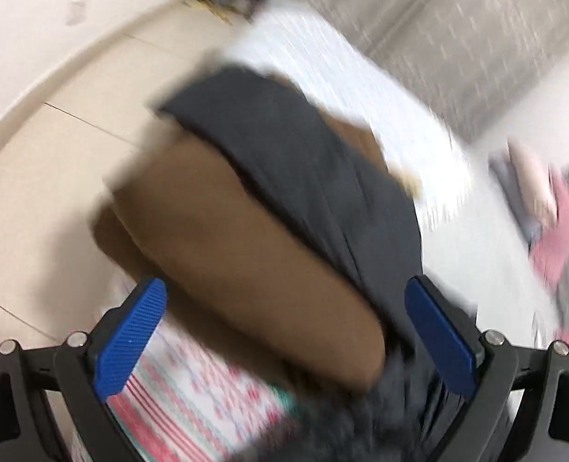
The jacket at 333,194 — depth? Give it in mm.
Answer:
roughly 246 millimeters
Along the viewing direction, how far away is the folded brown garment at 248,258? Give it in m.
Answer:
roughly 0.176 meters
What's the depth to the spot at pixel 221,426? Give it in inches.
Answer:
roughly 7.3 inches
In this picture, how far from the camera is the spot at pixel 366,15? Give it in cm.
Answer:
roughly 153.2 centimeters
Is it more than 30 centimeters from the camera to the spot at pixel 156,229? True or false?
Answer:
false
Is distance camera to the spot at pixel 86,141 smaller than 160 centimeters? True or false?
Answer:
true
